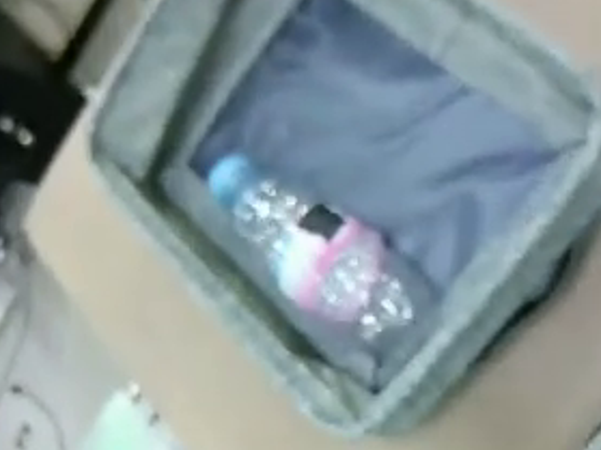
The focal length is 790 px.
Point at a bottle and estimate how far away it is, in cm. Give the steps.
Pixel: (326, 257)
Endpoints: (284, 294), (331, 209)
Size in the image = √((331 - 284)² + (294 - 209)²) = 97 px
Real size ≈ 5.3 cm
Depth = focal length × real size / size in the image = 790 × 5.3 / 97 = 43.2 cm
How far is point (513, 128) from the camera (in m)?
0.425
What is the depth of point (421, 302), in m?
0.445
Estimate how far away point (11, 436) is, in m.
1.970
